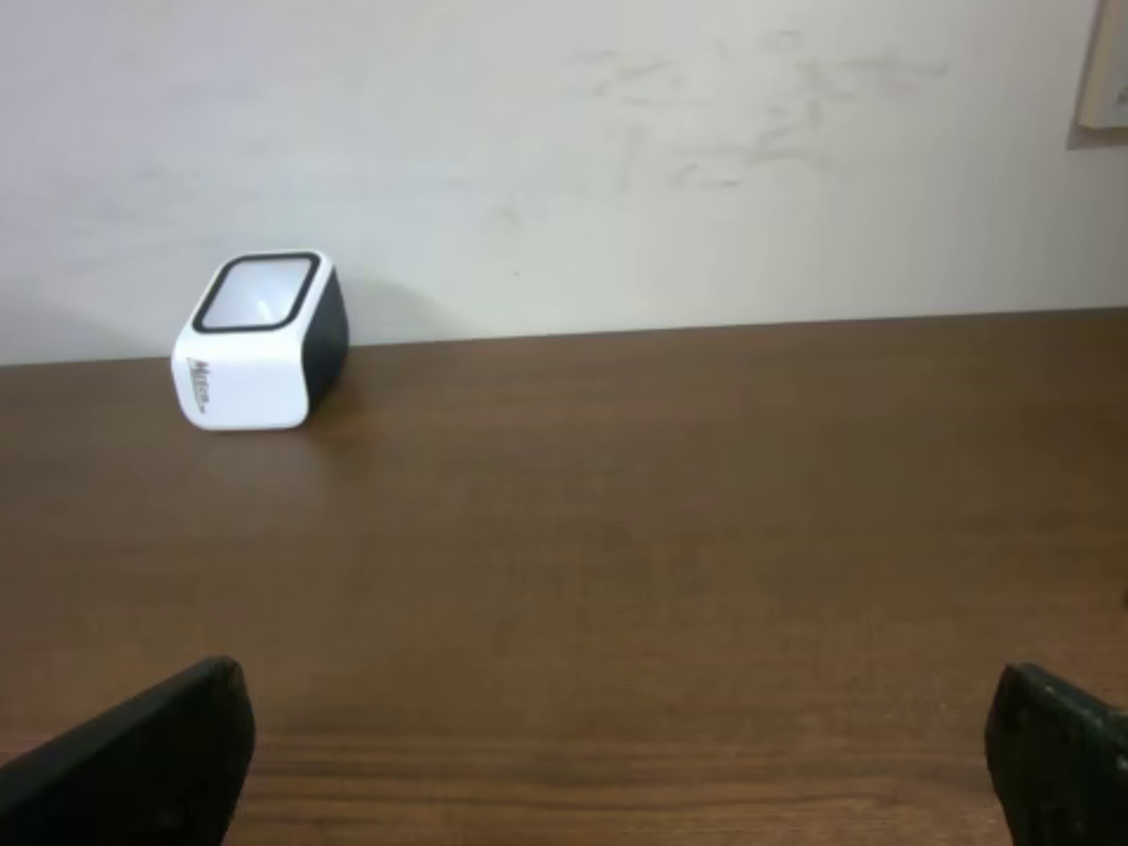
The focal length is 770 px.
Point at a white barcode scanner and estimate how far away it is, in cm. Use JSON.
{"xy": [259, 348], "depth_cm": 49.6}
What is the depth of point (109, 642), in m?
0.351
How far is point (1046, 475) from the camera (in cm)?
42.5
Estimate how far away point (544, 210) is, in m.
0.588
